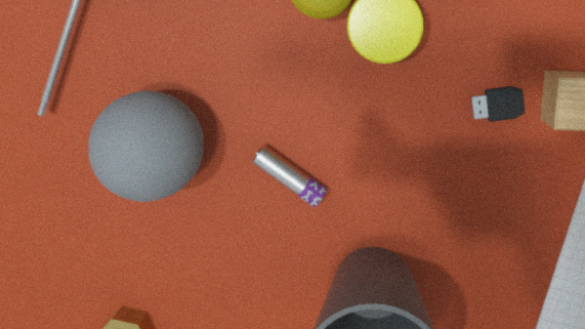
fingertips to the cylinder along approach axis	10.1 inches
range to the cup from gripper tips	9.9 inches
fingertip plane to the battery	9.7 inches
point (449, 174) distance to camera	15.1 inches
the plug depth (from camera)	14.5 inches
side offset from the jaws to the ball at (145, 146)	3.8 inches left
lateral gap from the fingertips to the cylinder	1.5 inches right
